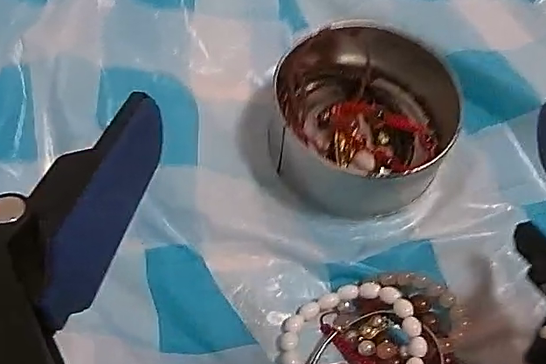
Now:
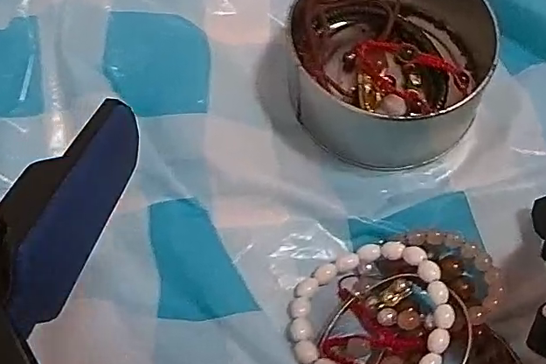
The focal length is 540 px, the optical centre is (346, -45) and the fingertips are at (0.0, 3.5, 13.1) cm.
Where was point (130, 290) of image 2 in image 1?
[133, 327]
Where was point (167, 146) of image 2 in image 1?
[161, 197]
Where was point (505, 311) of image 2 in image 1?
[469, 343]
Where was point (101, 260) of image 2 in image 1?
[107, 296]
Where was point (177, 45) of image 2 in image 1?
[166, 101]
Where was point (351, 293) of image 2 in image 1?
[333, 328]
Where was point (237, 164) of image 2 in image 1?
[225, 213]
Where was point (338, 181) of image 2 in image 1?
[317, 229]
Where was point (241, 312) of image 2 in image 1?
[236, 346]
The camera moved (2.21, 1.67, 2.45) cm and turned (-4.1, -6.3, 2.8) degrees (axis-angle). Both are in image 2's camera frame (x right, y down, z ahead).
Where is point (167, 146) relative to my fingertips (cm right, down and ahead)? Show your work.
In image 1: (161, 197)
Lens distortion: too large to triangulate
Depth by eye ~ 22.1 cm
Right of the camera ~ -8.0 cm
Down from the camera ~ 8.5 cm
From the fingertips = (right, down, depth) - fingertips = (-8.0, 8.5, 22.1) - (0.0, 3.5, 13.1) = (-8.0, 5.0, 9.0) cm
Between the fingers? no
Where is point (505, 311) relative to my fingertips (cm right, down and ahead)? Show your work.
In image 1: (469, 343)
Lens distortion: significant, but it mostly cancels in the depth
With the camera's turn undone = (469, 343) rotated by (4.1, 6.3, -2.8) degrees = (544, 291)
Parallax in x = 544 - 505 = 39 px
Pixels from centre = 544 - 346 = 198 px
Depth = (focal length * move right - pixels from centre * move ahead) / parallax = (540 * 2.21 - 198 * 2.45) / 39 = (1193.4 - 485.1) / 39 = 708.3 / 39 = 18.2 cm
Right of the camera ~ 6.6 cm
Down from the camera ~ 14.9 cm
From the fingertips = (right, down, depth) - fingertips = (6.6, 14.9, 18.2) - (0.0, 3.5, 13.1) = (6.6, 11.4, 5.1) cm
Between the fingers? no
